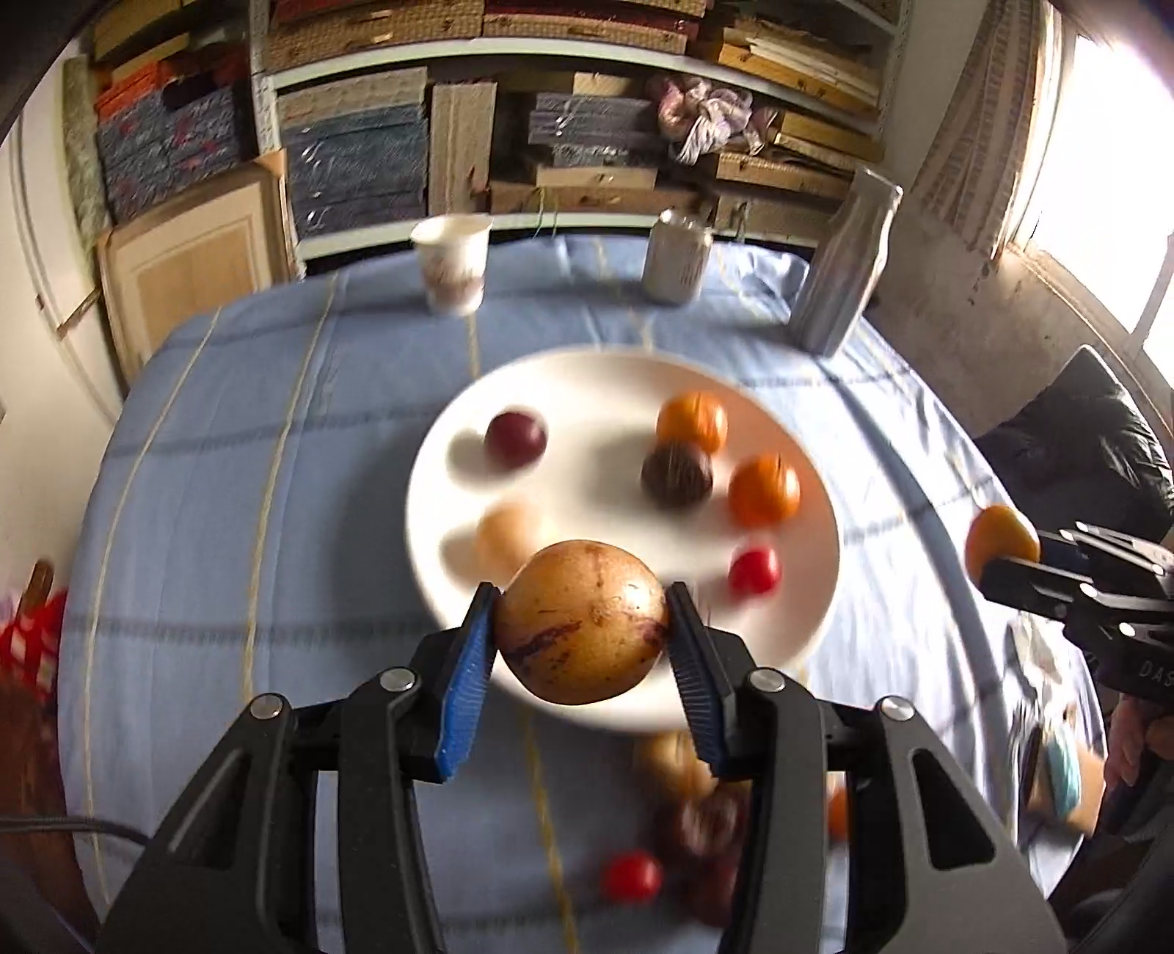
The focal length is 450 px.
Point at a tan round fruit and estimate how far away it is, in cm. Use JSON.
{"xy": [580, 624], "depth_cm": 9.8}
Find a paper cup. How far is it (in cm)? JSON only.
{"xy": [450, 243], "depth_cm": 33.4}
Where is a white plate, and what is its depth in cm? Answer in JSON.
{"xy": [596, 402], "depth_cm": 32.1}
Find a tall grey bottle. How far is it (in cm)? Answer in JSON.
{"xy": [850, 260], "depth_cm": 34.4}
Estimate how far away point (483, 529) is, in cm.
22.2
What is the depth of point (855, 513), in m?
0.30
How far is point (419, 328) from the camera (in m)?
0.38
